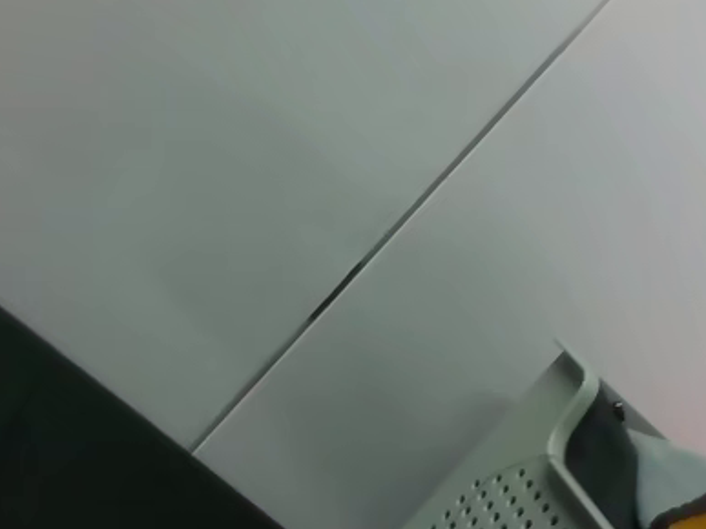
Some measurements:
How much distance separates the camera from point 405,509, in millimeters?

658

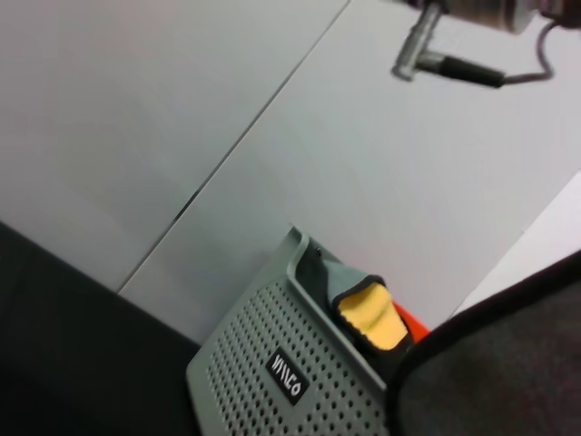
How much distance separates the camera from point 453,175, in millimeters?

723

